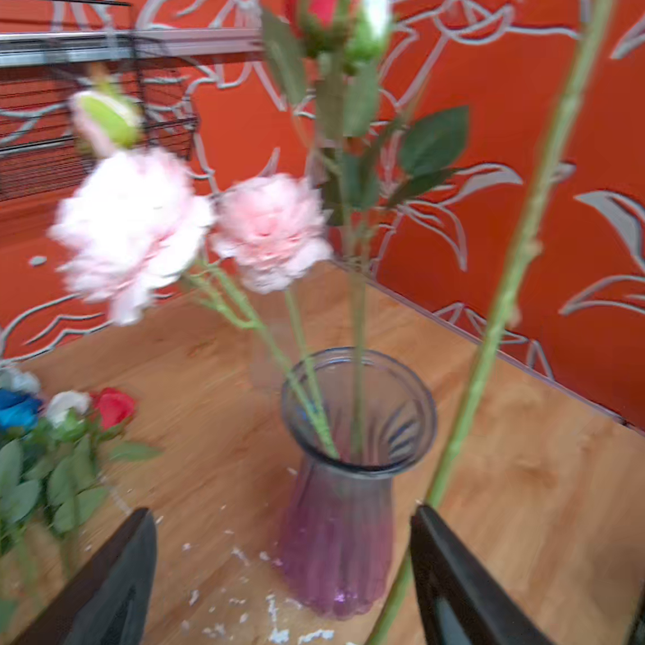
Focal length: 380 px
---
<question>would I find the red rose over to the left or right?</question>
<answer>left</answer>
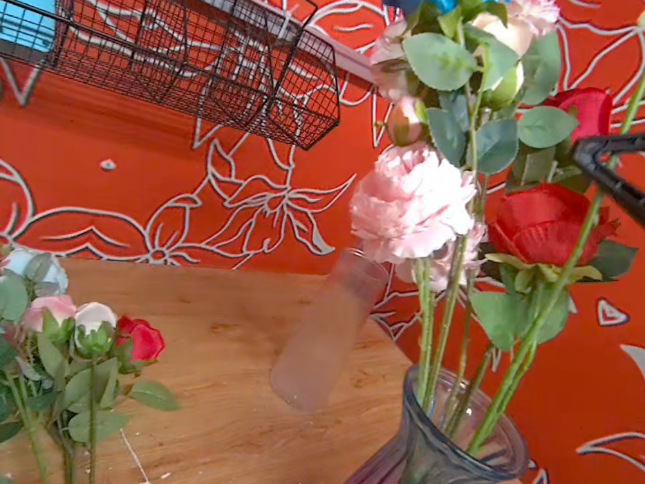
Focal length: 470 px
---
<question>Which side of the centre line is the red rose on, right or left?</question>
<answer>left</answer>
